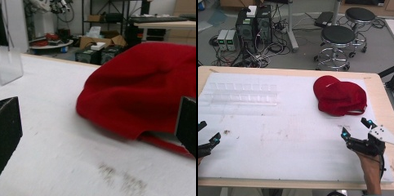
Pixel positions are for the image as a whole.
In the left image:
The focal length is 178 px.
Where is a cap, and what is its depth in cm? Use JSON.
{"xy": [158, 87], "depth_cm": 19.6}
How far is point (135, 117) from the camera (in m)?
0.213
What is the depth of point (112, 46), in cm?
191.1
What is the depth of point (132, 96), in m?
0.202
